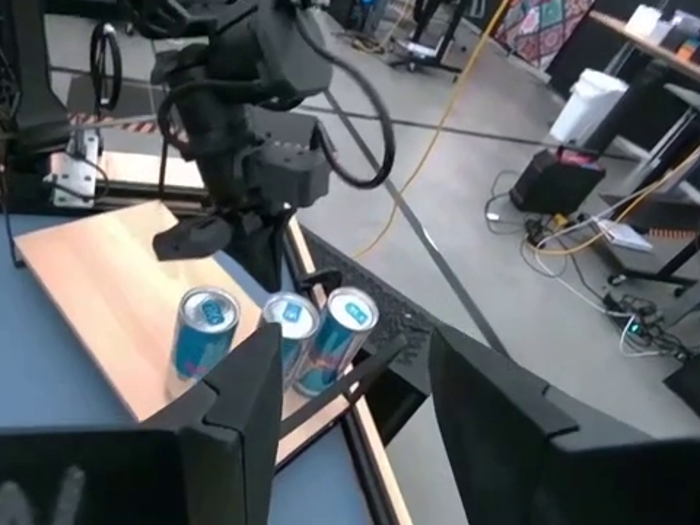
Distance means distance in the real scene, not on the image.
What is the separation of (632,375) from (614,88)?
2786 millimetres

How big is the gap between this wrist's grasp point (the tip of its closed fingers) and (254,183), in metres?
0.300

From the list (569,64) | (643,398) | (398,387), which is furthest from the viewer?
(569,64)

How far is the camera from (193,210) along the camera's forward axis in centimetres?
73.4

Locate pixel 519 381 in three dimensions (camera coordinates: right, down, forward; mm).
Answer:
(27, 19, 79)

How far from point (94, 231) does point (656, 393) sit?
2.557 meters

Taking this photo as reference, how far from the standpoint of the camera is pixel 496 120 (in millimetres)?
4300

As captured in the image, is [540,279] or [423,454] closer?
[423,454]

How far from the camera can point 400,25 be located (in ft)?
15.548

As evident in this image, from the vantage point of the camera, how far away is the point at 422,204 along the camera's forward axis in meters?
2.785

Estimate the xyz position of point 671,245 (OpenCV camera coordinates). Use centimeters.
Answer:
(213.8, -11.2, 329.7)

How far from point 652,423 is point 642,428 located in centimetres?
7.8

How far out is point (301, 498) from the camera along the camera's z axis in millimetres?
491

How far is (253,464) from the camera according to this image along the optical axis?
0.241ft

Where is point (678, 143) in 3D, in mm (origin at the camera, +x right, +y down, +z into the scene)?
(2805, -1018, 4229)

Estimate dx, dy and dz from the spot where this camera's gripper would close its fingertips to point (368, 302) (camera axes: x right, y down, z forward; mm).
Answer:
(14, 22, 372)

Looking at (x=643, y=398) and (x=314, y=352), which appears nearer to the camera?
(x=314, y=352)

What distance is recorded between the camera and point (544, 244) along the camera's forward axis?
9.718 ft

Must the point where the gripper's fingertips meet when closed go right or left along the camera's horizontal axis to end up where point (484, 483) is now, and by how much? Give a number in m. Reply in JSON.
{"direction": "right", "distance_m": 0.019}

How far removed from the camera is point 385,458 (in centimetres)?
55.3

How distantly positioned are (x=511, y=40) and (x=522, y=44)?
19.5 cm

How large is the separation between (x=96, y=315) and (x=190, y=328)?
0.185 meters

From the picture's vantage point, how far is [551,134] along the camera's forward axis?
178.15 inches

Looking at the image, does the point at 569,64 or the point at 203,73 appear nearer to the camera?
the point at 203,73

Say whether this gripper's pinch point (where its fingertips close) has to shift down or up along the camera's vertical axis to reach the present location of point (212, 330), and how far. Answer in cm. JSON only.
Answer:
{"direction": "down", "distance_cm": 3.8}

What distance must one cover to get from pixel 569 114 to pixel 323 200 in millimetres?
2928

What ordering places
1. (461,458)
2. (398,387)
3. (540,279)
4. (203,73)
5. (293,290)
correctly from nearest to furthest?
(461,458), (203,73), (293,290), (398,387), (540,279)
